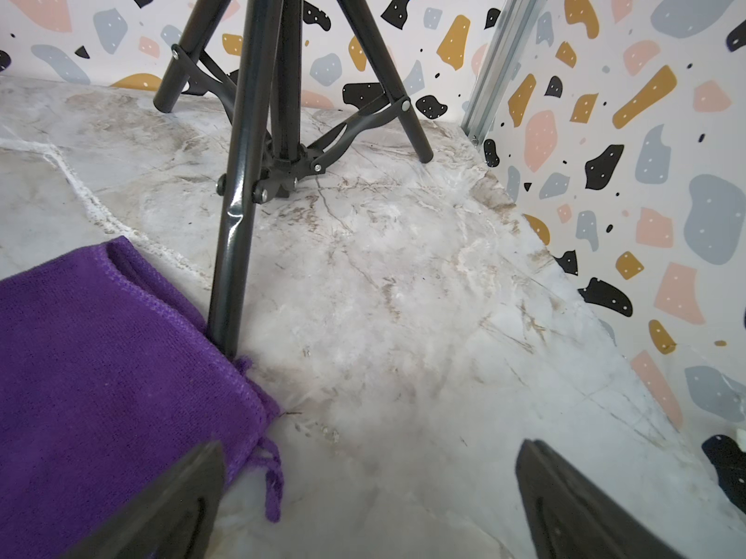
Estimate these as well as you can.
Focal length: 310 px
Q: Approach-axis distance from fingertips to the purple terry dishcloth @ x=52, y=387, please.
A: 4.0 cm
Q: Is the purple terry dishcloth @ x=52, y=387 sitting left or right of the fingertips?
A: left
